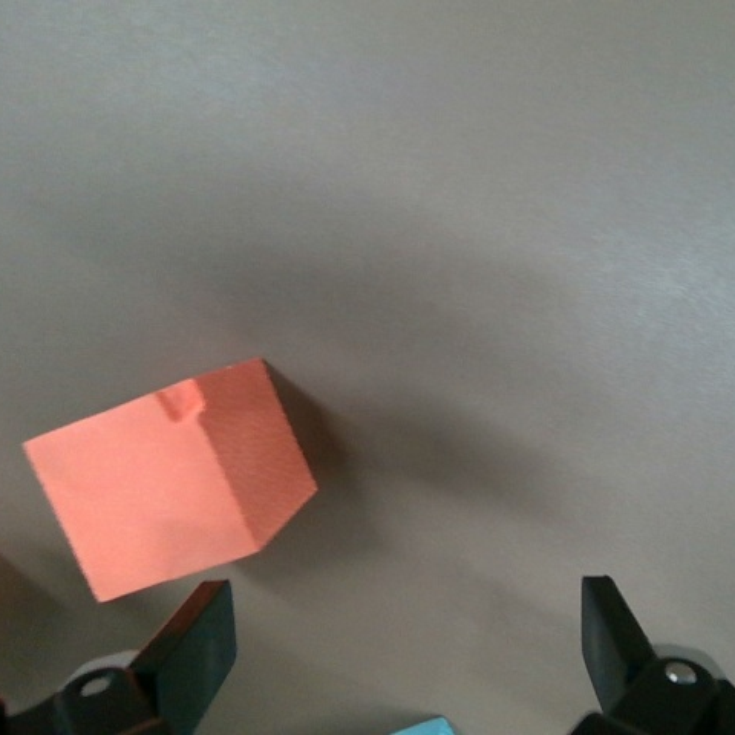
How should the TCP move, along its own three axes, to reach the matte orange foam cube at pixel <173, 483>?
left 0.077 meters, then up 0.020 meters, then forward 0.029 meters
